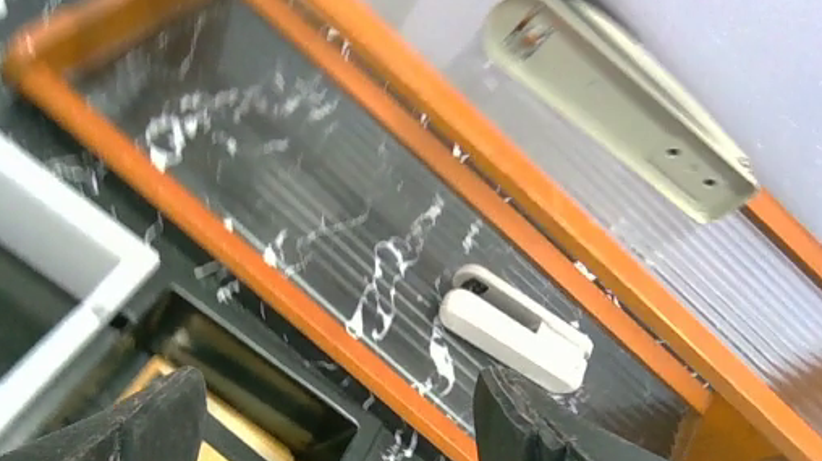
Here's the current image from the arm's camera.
Prompt: Stitching this image onto the left end of a panorama, would the stapler sit nearer the stitch line than the far edge? Format: JSON
Response: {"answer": "yes"}

Prompt: Does dragging the stapler leftward take it away from the middle of the image? Format: JSON
Response: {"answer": "no"}

Prompt: In a horizontally flipped print of this photo, which half, right or left, should you tell a friend to check for the part of the orange wooden rack at pixel (728, 439)? Format: JSON
Response: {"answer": "left"}

